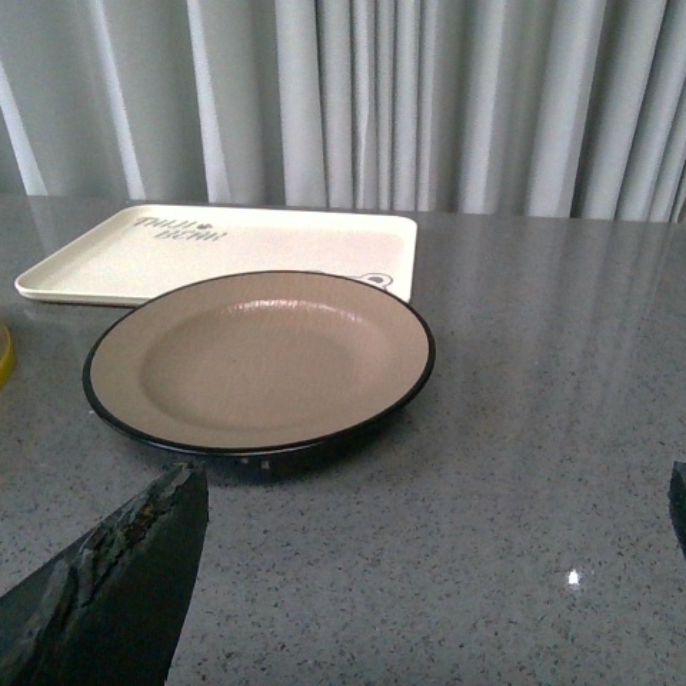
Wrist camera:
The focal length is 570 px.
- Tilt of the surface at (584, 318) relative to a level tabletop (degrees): 0
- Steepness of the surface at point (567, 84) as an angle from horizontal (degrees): 85
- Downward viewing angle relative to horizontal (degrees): 30
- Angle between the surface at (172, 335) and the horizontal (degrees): 30
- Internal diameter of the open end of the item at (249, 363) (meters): 0.205
